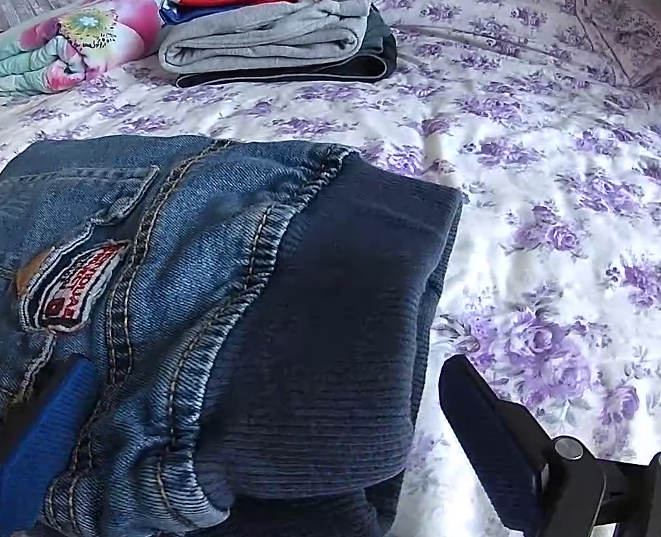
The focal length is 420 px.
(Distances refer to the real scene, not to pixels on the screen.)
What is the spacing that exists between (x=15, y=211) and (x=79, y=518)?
5.35 inches

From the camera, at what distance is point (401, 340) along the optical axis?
8.5cm

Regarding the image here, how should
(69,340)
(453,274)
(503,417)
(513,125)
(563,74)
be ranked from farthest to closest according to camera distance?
(563,74)
(513,125)
(453,274)
(69,340)
(503,417)

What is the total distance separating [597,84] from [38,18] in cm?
97.9

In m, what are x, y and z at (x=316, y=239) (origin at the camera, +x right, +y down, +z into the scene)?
(-0.003, -0.008, 0.109)

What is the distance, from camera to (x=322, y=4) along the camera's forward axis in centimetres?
38.9

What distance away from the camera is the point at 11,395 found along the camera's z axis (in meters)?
0.090

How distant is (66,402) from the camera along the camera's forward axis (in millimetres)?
82

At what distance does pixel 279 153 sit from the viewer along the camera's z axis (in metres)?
0.133

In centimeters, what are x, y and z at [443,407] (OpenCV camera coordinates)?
(3.1, 3.8, 10.8)

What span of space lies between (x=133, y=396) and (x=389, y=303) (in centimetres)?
6.1

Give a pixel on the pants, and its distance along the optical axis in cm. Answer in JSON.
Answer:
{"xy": [337, 289], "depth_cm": 9.6}

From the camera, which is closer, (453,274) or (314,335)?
(314,335)

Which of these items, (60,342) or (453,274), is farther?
(453,274)

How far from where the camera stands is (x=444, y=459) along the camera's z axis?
0.124 metres

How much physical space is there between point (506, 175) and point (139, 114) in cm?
34.3

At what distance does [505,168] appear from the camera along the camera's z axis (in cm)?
27.8

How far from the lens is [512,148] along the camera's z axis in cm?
30.1
